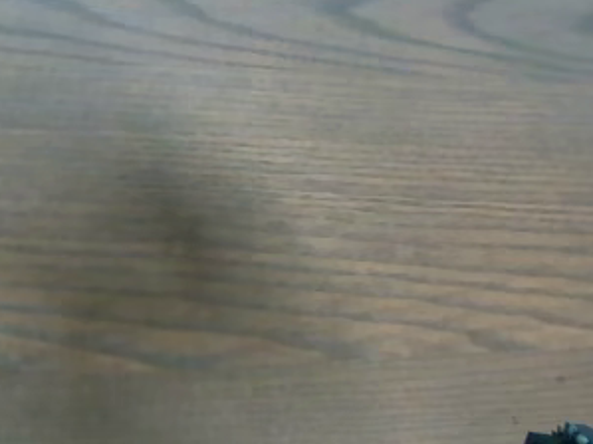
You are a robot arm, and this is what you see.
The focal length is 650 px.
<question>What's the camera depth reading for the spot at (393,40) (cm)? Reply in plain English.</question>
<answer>I'd say 45.0 centimetres.</answer>
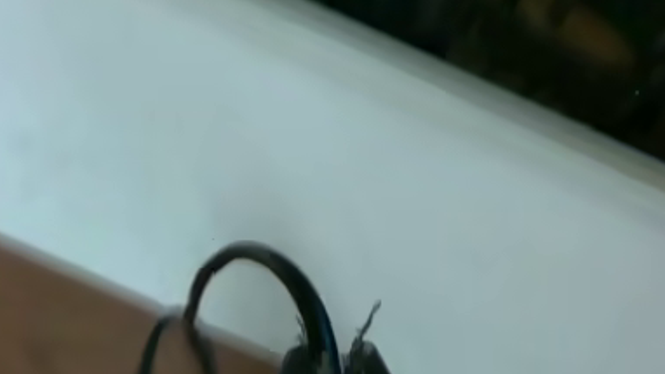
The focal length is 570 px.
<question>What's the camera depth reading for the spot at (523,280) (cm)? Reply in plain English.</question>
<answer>I'd say 53.2 centimetres.</answer>
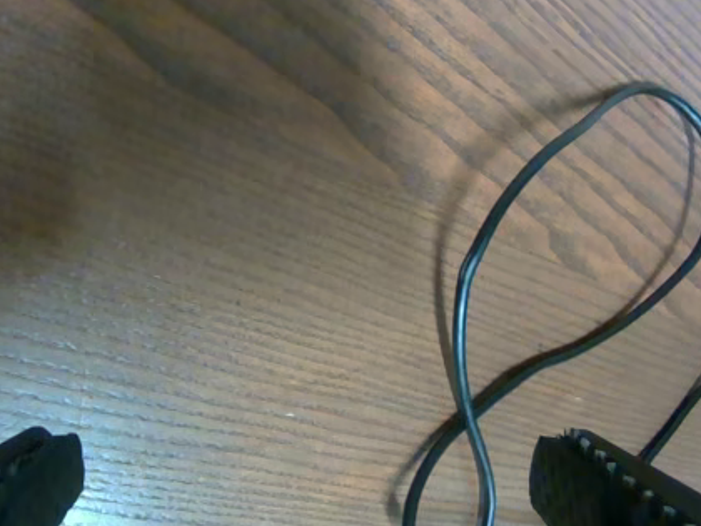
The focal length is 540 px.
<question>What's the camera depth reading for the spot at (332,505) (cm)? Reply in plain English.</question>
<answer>I'd say 18.8 centimetres.</answer>
